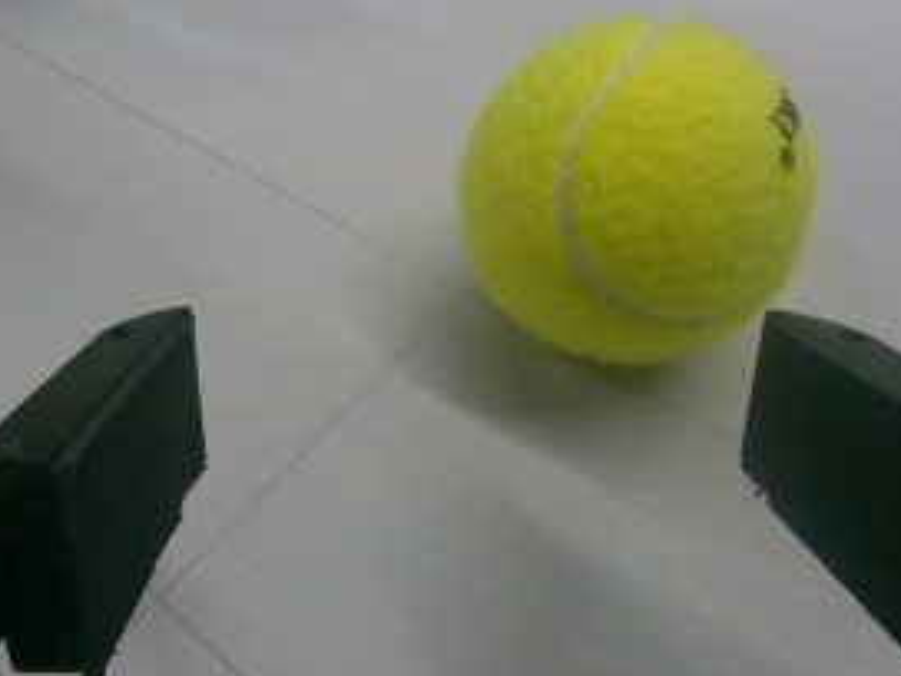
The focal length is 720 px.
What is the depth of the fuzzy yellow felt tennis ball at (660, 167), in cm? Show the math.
Actual size: about 6.2 cm
Opposite edges: (510, 318), (763, 65)
Size in pixels = sqrt((763 - 510)^2 + (318 - 65)^2) = 358 px
Distance from the camera = focal length * actual size / size in pixels = 720 * 6.2 / 358 = 12.5 cm
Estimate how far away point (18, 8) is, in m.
0.270
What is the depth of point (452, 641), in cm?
12.2
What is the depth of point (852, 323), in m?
0.167
